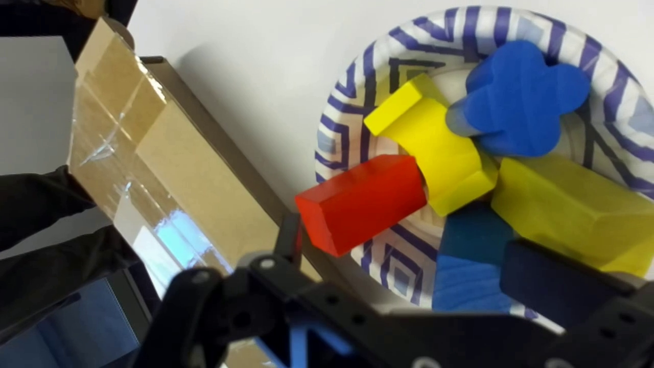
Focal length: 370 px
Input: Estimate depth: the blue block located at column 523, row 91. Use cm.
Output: Approx. 13.1 centimeters.
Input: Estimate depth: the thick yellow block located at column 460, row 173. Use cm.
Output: Approx. 16.5 centimeters.
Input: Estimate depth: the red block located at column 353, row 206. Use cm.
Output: Approx. 17.1 centimeters.
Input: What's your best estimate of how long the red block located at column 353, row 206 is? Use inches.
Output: Approx. 2.4 inches.
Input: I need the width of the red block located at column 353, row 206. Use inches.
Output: Approx. 1.4 inches.
